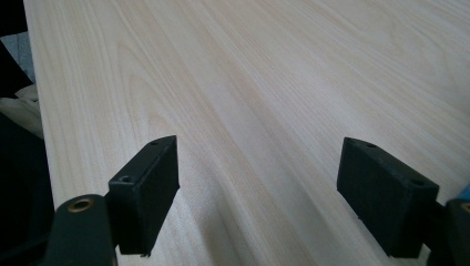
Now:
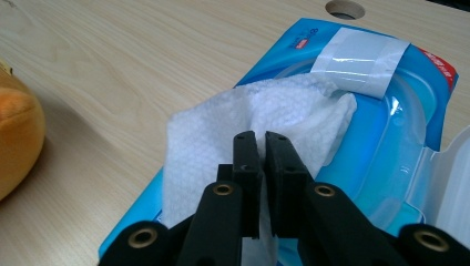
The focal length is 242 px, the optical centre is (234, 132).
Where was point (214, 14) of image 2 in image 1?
out of view
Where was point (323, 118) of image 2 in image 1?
out of view
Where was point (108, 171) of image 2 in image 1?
[364, 90]
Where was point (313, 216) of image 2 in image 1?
on the gripper
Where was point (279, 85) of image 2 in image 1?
out of view
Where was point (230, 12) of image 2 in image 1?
out of view
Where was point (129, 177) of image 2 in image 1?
[394, 104]
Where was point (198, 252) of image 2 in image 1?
on the gripper
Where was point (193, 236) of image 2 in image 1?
on the gripper
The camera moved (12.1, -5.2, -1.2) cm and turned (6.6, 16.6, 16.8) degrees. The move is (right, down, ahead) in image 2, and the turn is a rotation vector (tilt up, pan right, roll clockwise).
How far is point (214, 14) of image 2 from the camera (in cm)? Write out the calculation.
Same point in image 1: out of view, so can't triangulate
Depth: about 30.1 cm
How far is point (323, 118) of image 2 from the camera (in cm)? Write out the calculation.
Same point in image 1: out of view, so can't triangulate
Depth: about 12.8 cm
